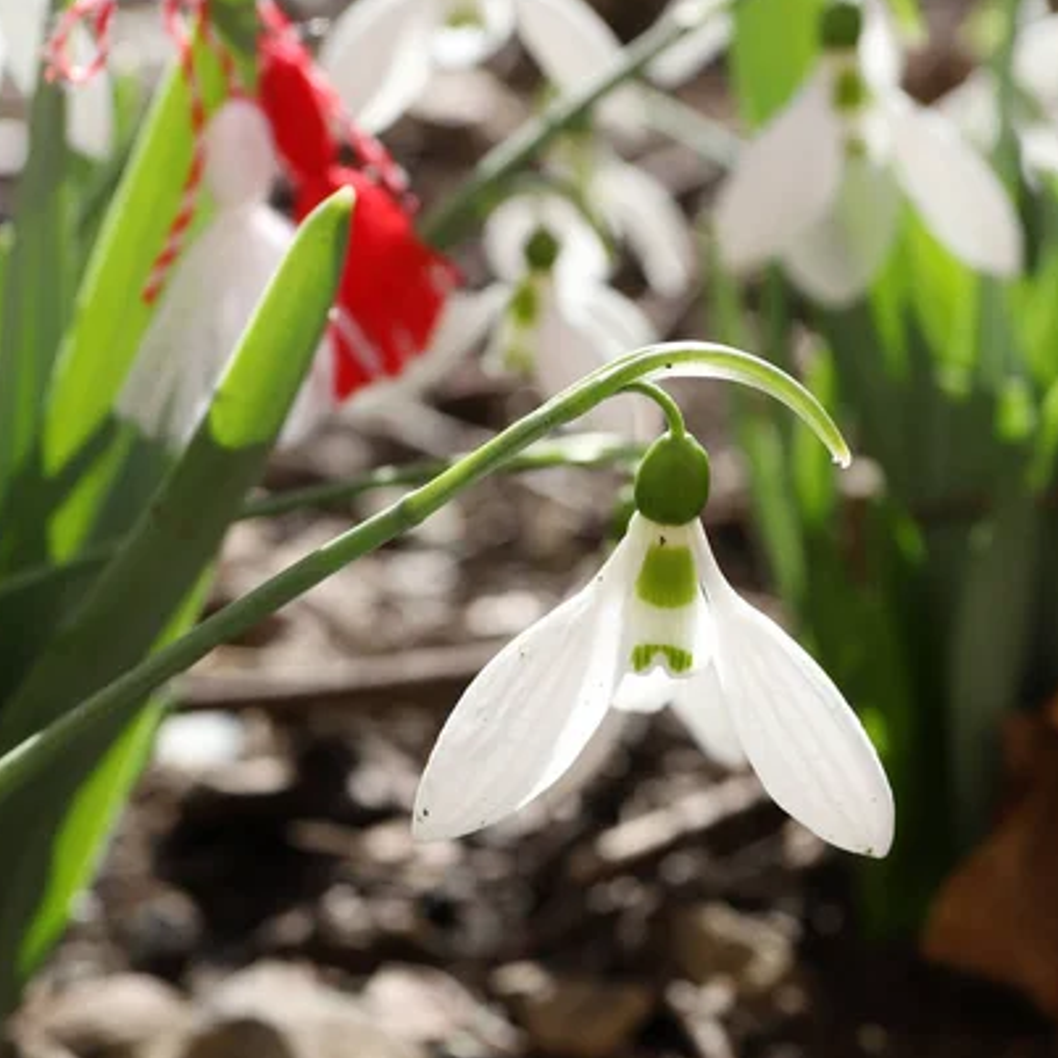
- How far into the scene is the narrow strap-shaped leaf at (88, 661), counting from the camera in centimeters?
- 28.8 cm
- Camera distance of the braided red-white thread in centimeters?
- 30.3 cm
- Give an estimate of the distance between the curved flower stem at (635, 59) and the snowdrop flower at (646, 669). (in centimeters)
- 8.8 cm
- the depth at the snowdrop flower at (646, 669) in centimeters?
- 25.8 cm
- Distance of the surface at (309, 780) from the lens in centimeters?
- 42.3 cm
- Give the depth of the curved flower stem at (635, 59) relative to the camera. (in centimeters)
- 32.6 cm
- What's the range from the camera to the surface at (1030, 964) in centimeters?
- 37.5 cm
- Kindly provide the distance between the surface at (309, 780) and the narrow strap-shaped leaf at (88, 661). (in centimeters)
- 13.7 cm
